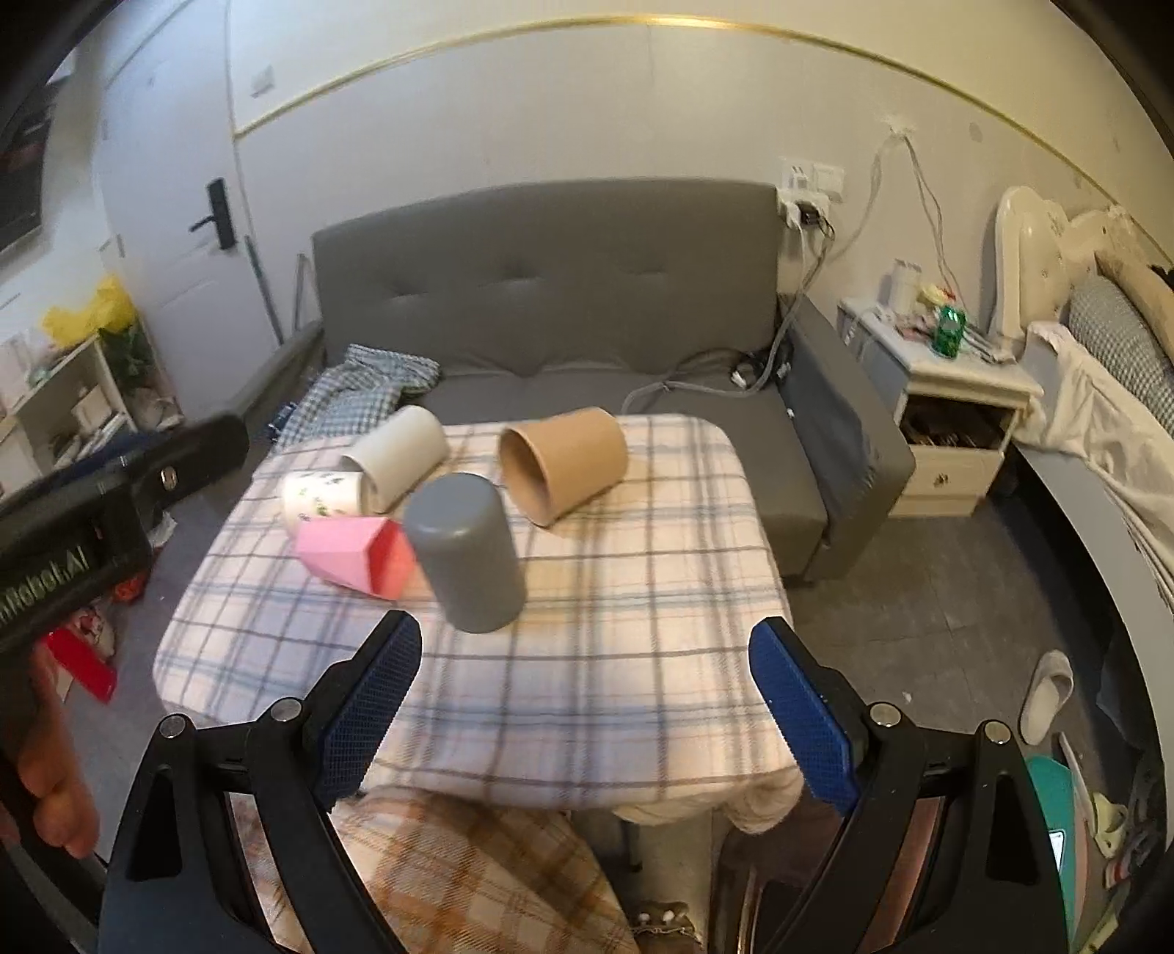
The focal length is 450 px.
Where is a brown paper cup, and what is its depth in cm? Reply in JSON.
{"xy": [556, 461], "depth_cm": 34.9}
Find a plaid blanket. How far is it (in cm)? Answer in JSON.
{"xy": [352, 395], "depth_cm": 89.3}
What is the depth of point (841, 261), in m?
0.92
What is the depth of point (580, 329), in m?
0.98
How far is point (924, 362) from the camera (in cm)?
69.6
